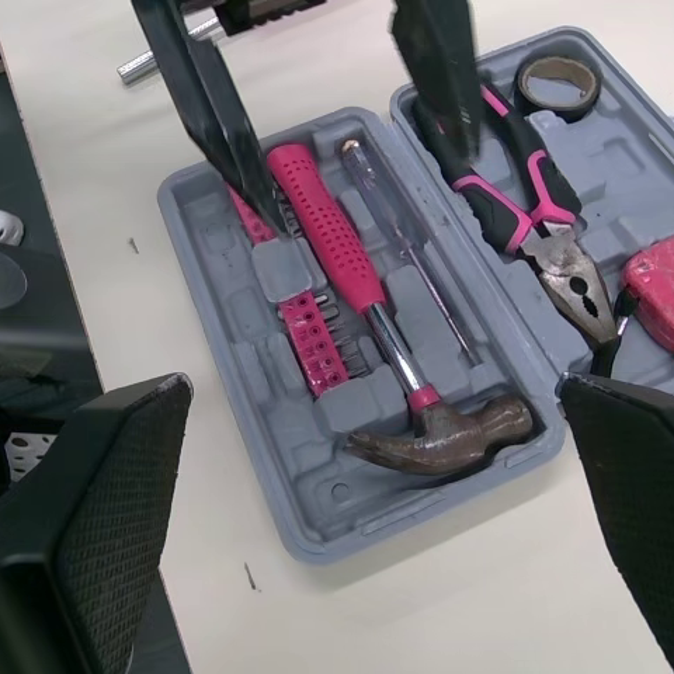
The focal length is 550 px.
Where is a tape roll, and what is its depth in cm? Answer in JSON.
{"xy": [538, 70], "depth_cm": 29.3}
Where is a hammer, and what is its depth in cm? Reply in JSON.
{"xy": [454, 441], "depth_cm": 21.4}
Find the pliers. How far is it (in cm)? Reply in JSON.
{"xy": [538, 238], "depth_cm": 24.9}
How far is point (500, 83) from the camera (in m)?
0.290
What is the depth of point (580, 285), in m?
0.241
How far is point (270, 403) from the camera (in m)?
0.230
